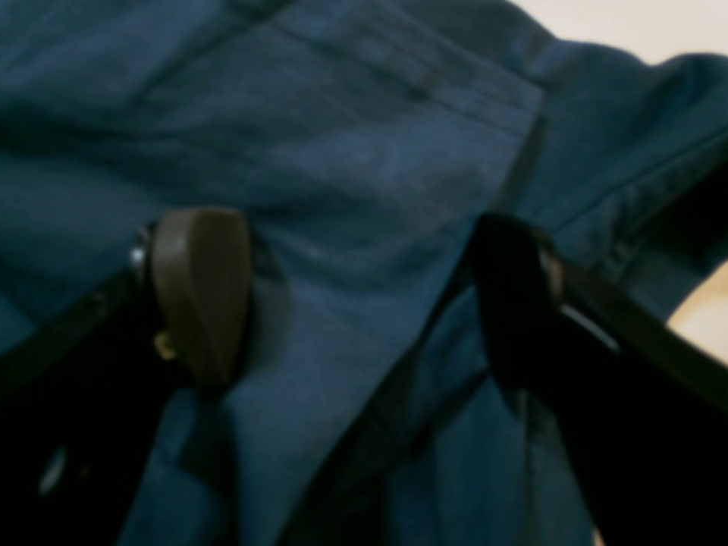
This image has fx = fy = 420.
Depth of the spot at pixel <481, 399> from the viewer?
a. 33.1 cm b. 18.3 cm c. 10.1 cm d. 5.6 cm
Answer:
c. 10.1 cm
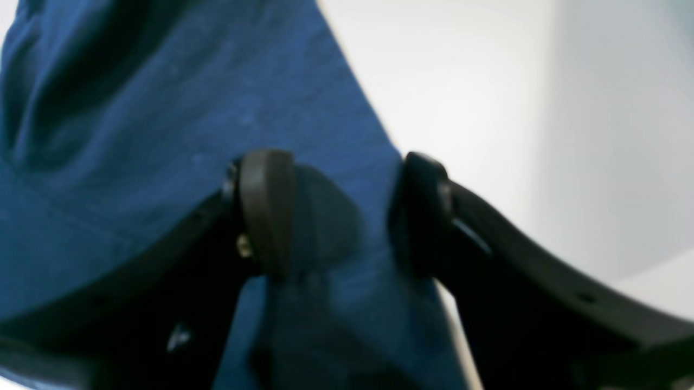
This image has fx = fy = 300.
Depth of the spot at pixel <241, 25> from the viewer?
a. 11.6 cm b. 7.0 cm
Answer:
a. 11.6 cm
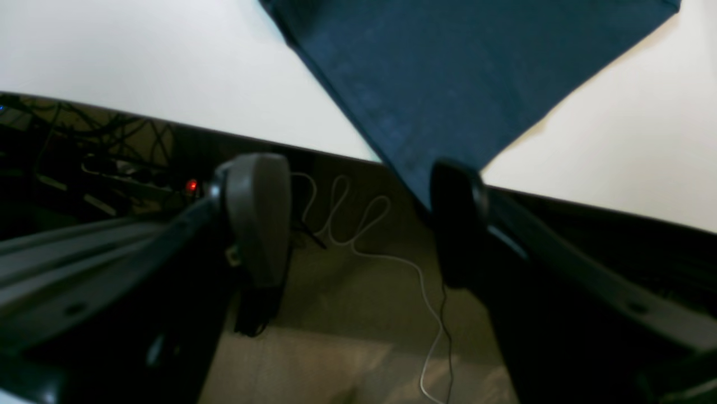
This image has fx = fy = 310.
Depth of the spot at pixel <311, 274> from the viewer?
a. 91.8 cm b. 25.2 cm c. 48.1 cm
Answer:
a. 91.8 cm
